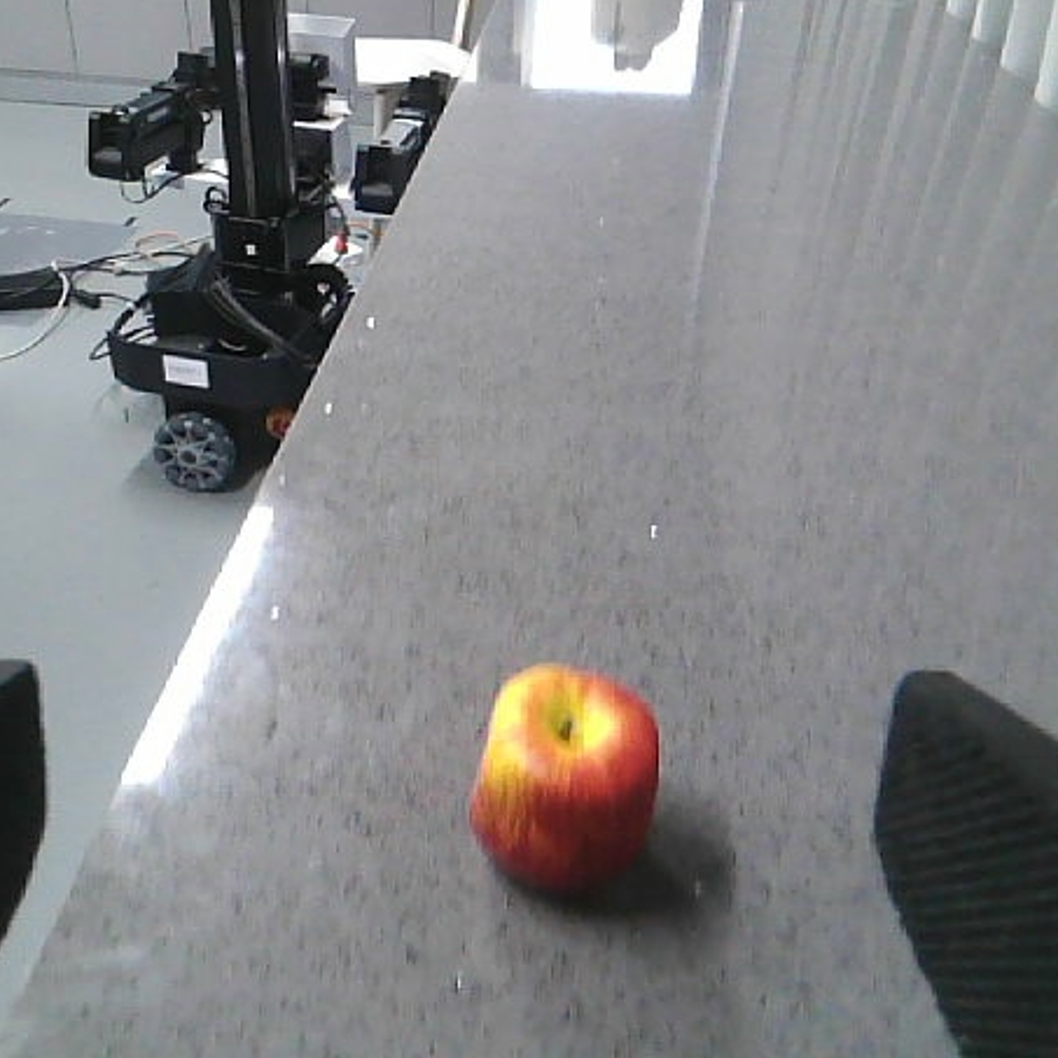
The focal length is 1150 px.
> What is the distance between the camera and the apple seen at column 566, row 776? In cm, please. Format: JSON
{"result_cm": 39.0}
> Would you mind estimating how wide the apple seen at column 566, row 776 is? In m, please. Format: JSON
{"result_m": 0.060}
